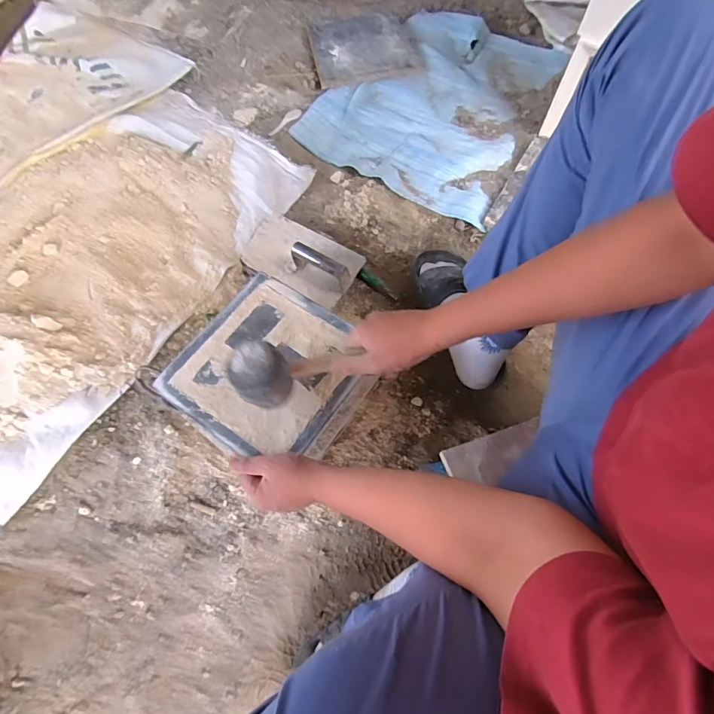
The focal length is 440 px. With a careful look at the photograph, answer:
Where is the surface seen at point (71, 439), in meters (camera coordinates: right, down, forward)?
(-0.454, 0.131, 0.694)

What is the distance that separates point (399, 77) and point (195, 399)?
91.2cm

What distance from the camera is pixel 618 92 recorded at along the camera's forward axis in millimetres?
445

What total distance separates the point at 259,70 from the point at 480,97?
54.0 cm

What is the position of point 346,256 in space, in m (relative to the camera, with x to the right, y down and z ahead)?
(-0.021, -0.194, 0.839)

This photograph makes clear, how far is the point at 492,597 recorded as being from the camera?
0.293 m

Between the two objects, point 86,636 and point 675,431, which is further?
point 86,636

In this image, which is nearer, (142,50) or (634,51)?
(634,51)

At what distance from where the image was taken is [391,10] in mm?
1164

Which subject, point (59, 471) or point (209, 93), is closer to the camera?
point (59, 471)

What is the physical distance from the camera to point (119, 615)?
0.614m

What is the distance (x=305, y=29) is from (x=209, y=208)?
0.609m

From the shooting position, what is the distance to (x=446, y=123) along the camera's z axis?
97.6 cm

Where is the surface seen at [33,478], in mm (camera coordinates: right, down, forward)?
(-503, 189, 676)

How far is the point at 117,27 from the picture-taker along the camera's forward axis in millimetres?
1118

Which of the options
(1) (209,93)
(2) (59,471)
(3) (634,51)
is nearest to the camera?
(3) (634,51)

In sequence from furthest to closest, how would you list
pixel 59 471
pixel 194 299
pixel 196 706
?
1. pixel 194 299
2. pixel 59 471
3. pixel 196 706

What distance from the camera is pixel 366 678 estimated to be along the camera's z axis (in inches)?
9.43

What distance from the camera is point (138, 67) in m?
1.053

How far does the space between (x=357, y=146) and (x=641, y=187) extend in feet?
2.150

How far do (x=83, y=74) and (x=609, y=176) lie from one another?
45.96 inches

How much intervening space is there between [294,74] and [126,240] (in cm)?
58.4

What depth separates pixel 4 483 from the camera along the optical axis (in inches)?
26.24
